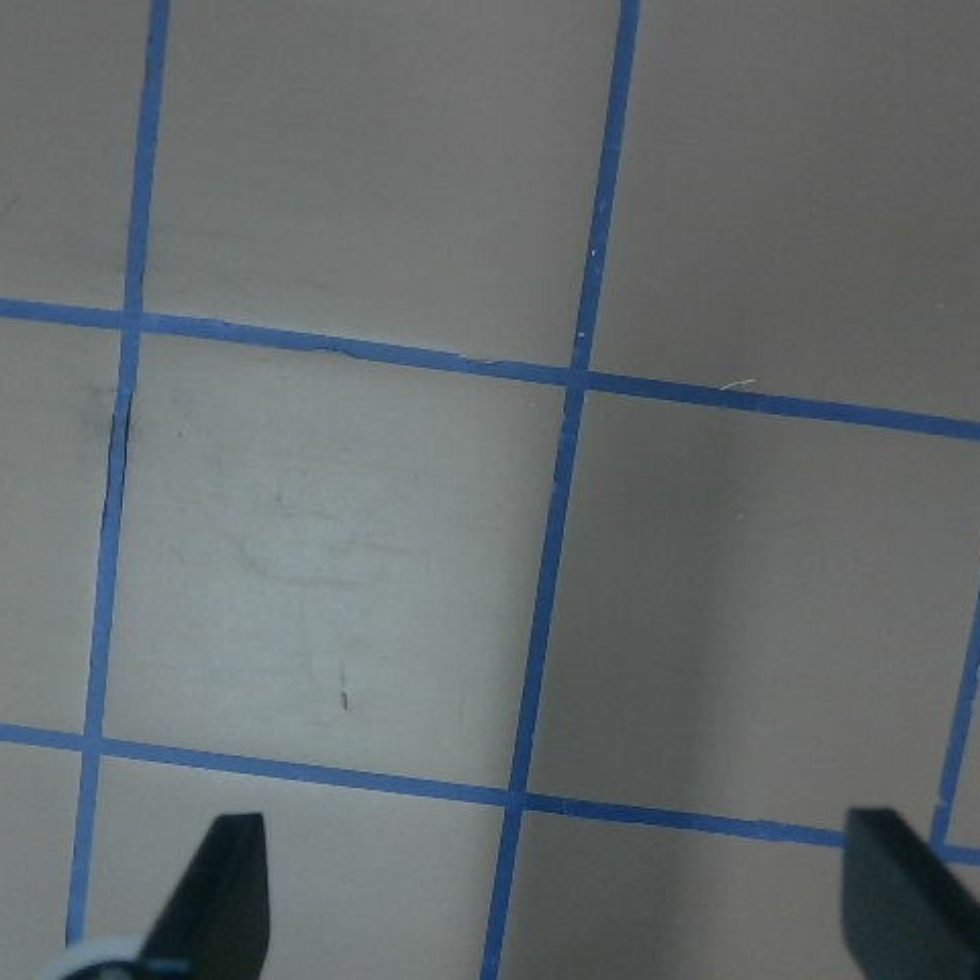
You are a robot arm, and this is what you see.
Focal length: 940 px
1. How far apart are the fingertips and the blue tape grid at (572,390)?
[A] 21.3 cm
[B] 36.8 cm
B
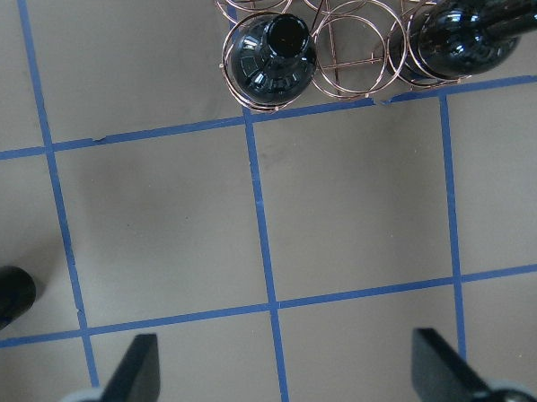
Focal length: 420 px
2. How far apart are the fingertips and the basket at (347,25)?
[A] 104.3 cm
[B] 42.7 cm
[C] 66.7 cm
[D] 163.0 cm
B
